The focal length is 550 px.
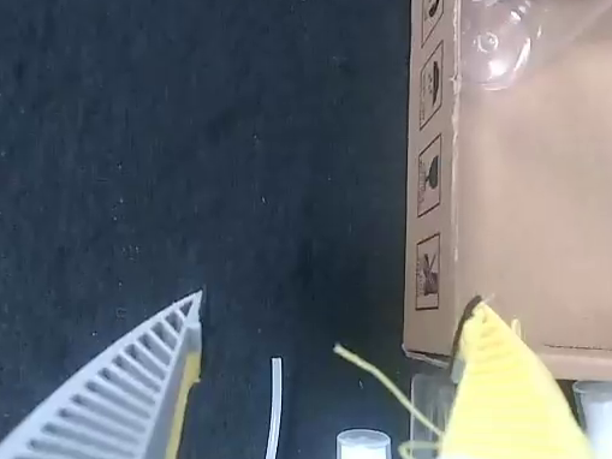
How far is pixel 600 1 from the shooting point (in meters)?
0.222

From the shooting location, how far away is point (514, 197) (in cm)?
21.4

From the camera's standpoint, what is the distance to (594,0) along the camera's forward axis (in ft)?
0.726

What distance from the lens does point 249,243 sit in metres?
0.199

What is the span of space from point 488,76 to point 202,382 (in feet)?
0.524

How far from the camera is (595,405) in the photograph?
0.195 m

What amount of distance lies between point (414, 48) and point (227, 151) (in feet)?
0.267

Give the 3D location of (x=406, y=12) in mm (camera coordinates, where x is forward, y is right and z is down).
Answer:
(223, 40, -87)

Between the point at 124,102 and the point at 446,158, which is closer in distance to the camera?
the point at 446,158

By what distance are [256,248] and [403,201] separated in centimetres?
5.8

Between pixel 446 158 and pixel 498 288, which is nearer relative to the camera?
pixel 446 158

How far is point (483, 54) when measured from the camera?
8.72 inches

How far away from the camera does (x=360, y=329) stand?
0.652 ft

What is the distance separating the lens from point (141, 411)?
92mm

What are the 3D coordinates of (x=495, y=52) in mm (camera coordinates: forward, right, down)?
(222, 75, -70)

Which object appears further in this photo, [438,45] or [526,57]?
[526,57]

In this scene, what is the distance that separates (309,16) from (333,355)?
0.131 metres

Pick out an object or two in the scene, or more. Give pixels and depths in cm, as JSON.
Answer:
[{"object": "cardboard box", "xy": [431, 176], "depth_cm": 17.9}]
